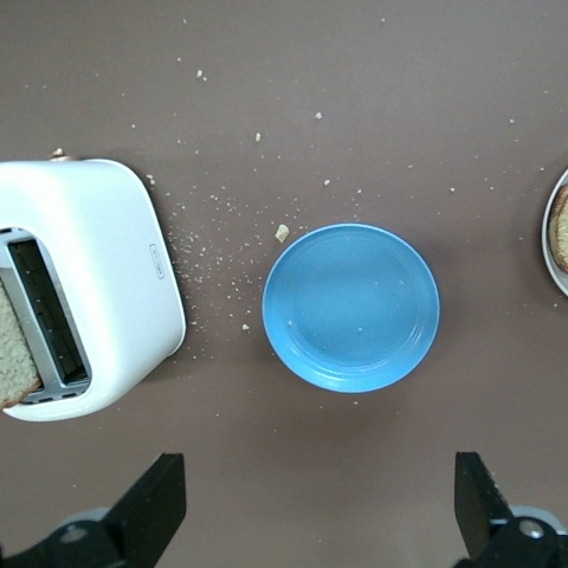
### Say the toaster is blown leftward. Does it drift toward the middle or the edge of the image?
the edge

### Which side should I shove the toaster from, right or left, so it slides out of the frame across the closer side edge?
right

